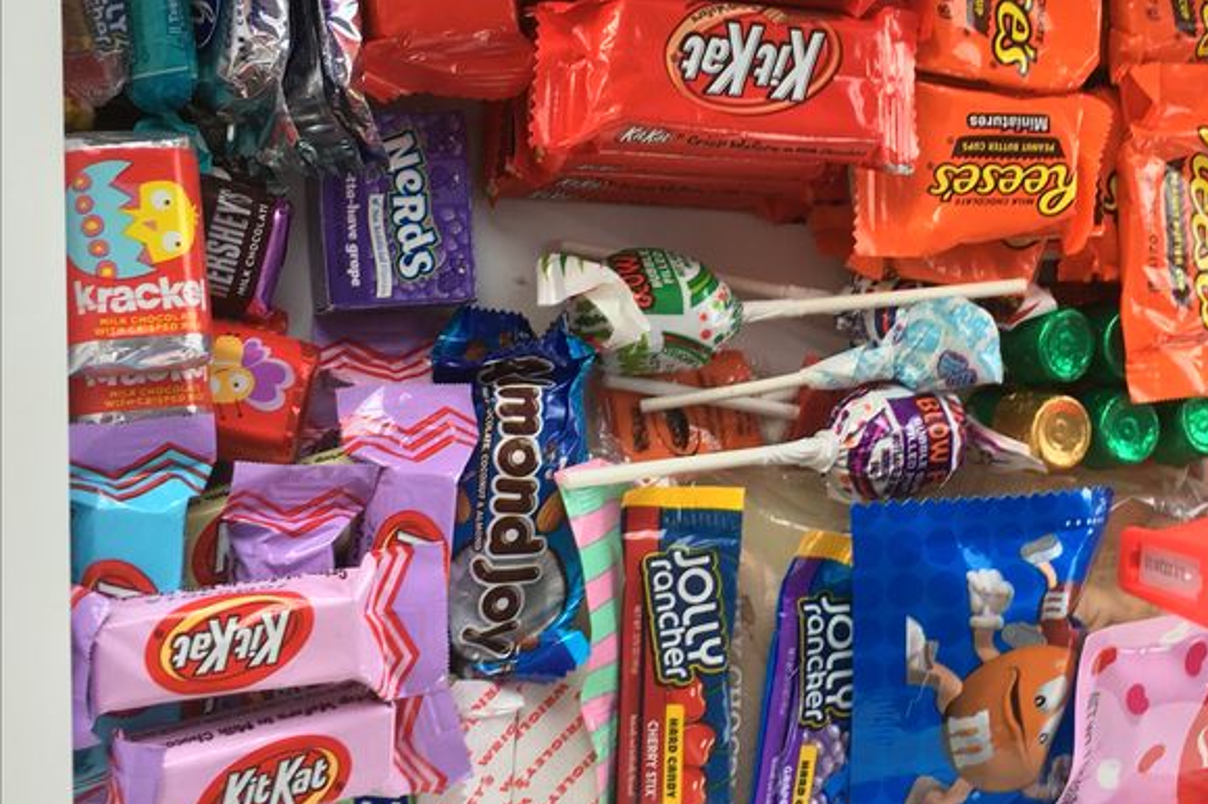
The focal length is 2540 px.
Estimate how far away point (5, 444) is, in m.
0.387
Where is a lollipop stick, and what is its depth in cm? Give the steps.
Position in the image: (877, 298)
Endpoints: (744, 313), (1029, 284)
Size in the image = √((1029 − 744)² + (313 − 284)²) = 286 px
Real size ≈ 5.9 cm
Depth = focal length × real size ÷ size in the image = 2540 × 5.9 ÷ 286 = 52.4 cm
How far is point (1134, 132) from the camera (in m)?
0.537
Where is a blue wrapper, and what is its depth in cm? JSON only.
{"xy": [802, 761], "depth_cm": 50.3}
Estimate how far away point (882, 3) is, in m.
0.503
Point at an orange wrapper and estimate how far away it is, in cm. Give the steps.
Position in the image: (1198, 238)
Endpoints: (1190, 67), (1206, 396)
Size in the image = √((1206 − 1190)² + (396 − 67)²) = 329 px
Real size ≈ 7.0 cm
Depth = focal length × real size ÷ size in the image = 2540 × 7.0 ÷ 329 = 54.0 cm
